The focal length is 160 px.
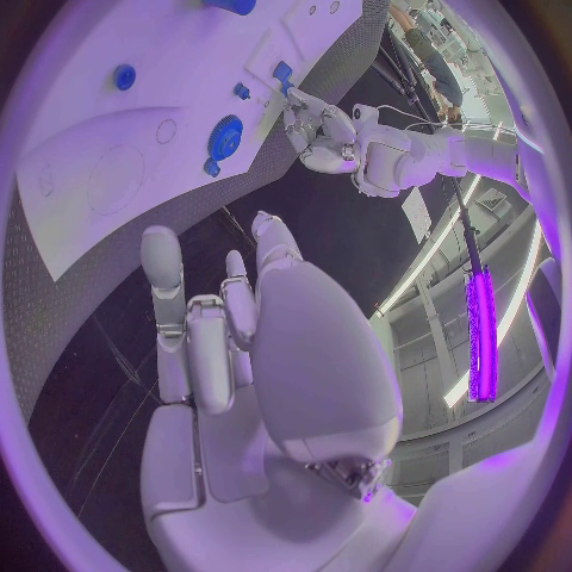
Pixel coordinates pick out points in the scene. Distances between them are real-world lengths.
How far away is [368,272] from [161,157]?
1.24 meters

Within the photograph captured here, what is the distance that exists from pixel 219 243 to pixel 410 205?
1359 mm

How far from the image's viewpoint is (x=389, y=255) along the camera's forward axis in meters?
1.04

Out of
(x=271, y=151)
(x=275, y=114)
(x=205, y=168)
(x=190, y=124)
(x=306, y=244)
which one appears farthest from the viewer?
(x=306, y=244)

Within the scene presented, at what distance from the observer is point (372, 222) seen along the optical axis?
1000mm

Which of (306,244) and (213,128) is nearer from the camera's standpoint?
(213,128)

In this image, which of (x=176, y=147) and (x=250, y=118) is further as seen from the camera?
(x=250, y=118)

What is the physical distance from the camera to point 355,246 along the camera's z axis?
1059 mm

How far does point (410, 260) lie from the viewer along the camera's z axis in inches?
40.58

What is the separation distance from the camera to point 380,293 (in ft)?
3.67

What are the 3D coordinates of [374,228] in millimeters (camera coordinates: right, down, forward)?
(672, -326, 1008)

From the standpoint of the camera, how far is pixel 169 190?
0.564ft

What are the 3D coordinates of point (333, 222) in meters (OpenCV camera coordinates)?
(0.359, -0.346, 1.038)

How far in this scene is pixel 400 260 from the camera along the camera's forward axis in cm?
104.3

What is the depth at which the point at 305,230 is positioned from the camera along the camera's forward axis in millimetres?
1070

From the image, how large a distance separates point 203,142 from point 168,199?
0.08m

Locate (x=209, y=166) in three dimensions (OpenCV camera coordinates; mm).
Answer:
(-106, -142, 201)

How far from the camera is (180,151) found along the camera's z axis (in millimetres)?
144

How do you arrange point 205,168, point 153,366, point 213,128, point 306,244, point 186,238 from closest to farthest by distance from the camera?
point 213,128, point 205,168, point 153,366, point 186,238, point 306,244

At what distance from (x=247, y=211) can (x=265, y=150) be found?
733 mm

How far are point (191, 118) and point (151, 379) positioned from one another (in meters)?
0.68

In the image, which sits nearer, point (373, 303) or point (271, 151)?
point (271, 151)

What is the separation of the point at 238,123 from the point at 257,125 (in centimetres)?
8.4
